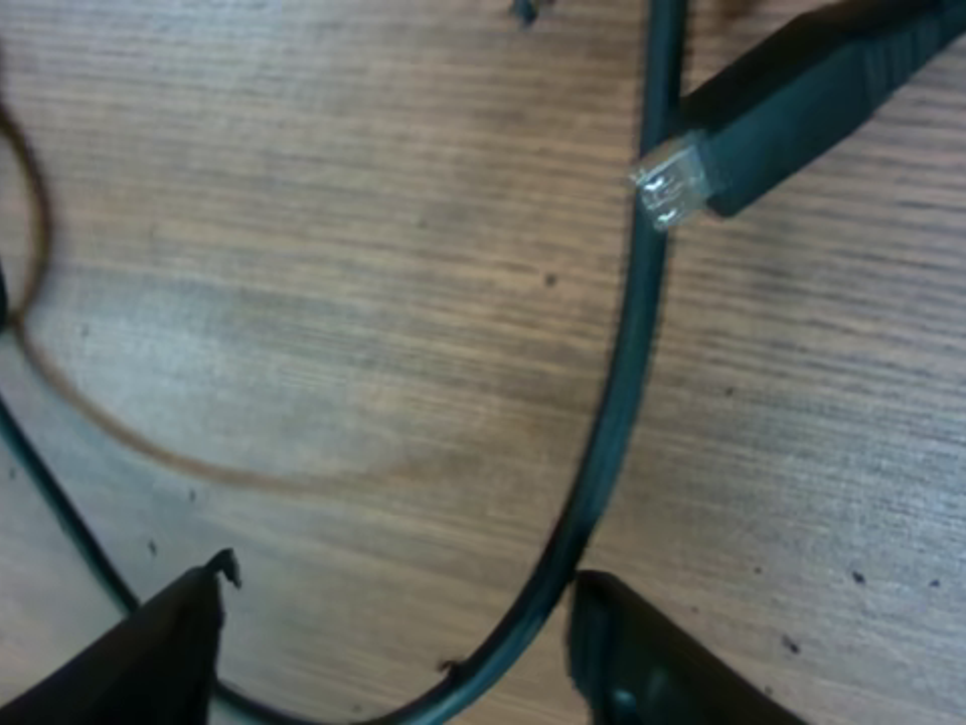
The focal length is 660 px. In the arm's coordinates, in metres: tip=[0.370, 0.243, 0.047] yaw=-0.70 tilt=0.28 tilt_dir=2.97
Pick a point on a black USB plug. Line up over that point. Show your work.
Black USB plug: at (806, 87)
Where the gripper would land: (469, 384)
Offset right in the image: about 0.041 m
Offset up in the image: about 0.067 m
Image right, in the arm's axes = (cos(yaw), sin(yaw)) = (cos(-0.70), sin(-0.70)) = (0.765, -0.644)
Image up, in the arm's axes = (-sin(yaw), cos(yaw)) = (0.644, 0.765)
Move = offset right * image right + offset up * image up = 0.041 * (0.765, -0.644) + 0.067 * (0.644, 0.765) = (0.075, 0.025) m
New position = tip + move = (0.370, 0.243) + (0.075, 0.025) = (0.445, 0.268) m
Length of the move = sqrt(0.075^2 + 0.025^2) = 0.079 m
Lined up before moving (within 0.02 m)? 0.079 >= 0.02, so no
